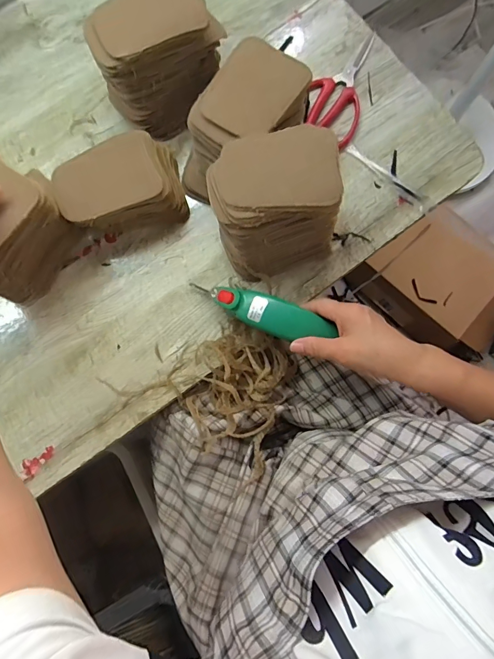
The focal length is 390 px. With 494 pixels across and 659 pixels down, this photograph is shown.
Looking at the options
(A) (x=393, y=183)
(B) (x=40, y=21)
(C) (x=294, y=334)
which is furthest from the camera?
(B) (x=40, y=21)

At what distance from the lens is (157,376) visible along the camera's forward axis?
46.6 cm

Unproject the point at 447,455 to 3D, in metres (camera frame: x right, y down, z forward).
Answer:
(0.143, 0.090, 0.278)

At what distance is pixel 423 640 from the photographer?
0.598 feet

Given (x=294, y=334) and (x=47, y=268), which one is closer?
(x=294, y=334)

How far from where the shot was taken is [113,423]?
0.457 metres

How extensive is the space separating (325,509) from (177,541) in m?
0.287

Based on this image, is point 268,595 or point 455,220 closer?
point 268,595

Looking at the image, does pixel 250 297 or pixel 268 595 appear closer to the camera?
pixel 268 595

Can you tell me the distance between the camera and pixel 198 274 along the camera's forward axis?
491mm

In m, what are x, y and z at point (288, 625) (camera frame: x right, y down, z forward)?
(0.023, 0.162, 0.214)

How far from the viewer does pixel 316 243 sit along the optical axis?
1.548ft

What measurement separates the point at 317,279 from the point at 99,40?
0.366 metres

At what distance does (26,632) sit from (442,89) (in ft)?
4.578

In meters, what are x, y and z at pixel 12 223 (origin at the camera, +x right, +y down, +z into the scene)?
(-0.235, -0.106, 0.391)

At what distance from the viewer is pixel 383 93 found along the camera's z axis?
546 millimetres

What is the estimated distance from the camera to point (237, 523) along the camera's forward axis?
16.92 inches

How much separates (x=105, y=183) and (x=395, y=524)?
439mm

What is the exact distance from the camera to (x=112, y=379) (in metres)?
0.465

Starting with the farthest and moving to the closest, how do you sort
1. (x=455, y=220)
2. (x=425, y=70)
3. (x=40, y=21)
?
(x=425, y=70) → (x=455, y=220) → (x=40, y=21)

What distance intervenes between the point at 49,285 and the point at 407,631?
481 millimetres

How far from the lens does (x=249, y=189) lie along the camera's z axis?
0.384m

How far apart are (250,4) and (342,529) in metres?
0.683
